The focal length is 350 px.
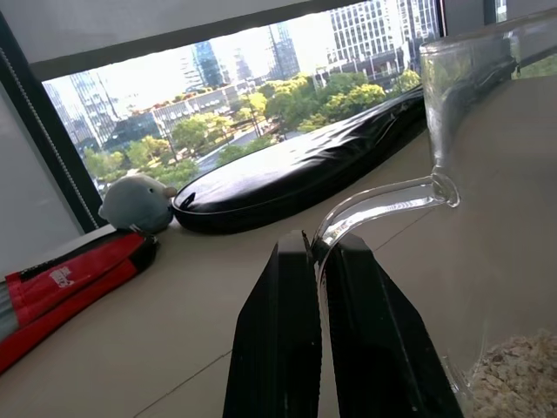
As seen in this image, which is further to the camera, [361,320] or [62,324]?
[62,324]

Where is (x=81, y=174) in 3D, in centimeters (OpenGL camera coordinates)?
(-52.4, 9.0, -88.8)

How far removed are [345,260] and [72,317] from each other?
0.281 meters

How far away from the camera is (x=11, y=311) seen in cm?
26.8

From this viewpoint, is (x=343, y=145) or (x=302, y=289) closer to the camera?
(x=302, y=289)

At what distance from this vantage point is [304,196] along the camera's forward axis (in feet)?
1.092

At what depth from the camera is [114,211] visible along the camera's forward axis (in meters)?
0.377

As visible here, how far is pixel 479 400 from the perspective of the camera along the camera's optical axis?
0.109 m

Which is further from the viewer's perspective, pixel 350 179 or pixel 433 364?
pixel 350 179

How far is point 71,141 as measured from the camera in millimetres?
862

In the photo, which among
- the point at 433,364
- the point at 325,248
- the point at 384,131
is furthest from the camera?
the point at 384,131

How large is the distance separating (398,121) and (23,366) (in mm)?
407

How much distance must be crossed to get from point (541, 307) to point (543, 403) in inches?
1.54

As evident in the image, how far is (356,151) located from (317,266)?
29.3 cm

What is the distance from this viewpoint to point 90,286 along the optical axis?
0.955ft

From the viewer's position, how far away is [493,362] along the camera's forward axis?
119 mm

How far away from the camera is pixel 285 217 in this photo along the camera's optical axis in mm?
332

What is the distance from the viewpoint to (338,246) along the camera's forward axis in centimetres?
8.2

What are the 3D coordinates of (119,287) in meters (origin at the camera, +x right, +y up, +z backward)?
(-0.142, -0.070, -0.299)

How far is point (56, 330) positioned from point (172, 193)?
0.657ft

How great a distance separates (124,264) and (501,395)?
11.58 inches

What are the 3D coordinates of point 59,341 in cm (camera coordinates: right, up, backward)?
(-16.2, -9.7, -24.5)

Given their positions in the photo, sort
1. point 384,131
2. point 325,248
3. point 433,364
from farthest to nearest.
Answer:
point 384,131
point 325,248
point 433,364
